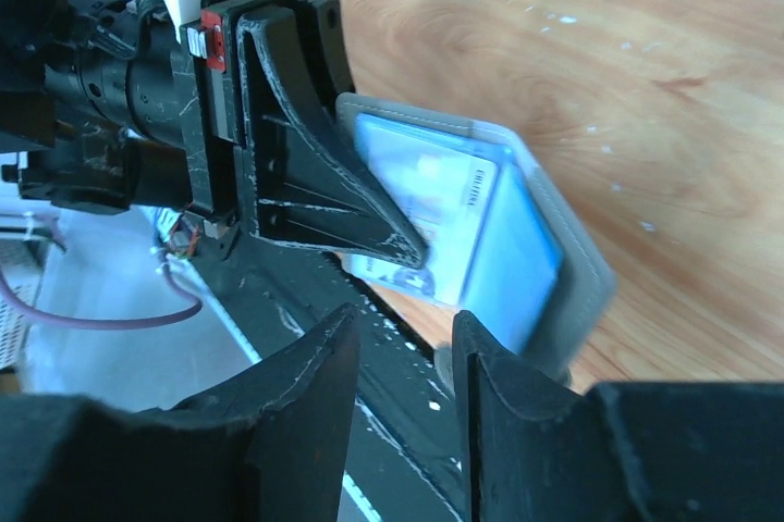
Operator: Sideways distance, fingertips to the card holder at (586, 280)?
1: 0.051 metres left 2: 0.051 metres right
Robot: 2
